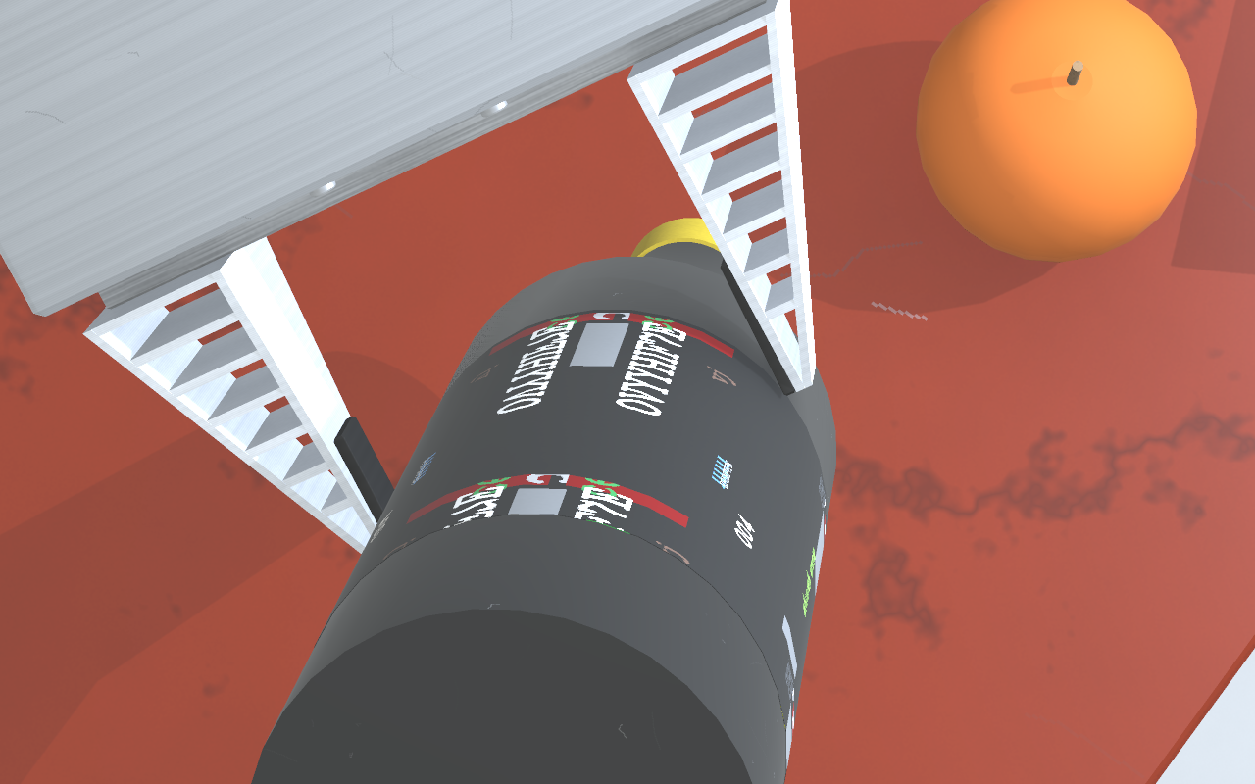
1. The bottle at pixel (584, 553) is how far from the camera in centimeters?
53.5 cm.
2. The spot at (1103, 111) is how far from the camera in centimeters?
81.9 cm.
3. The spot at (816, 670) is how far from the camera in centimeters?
84.7 cm.
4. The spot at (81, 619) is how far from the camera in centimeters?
84.9 cm.
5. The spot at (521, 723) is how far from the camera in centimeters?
51.6 cm.
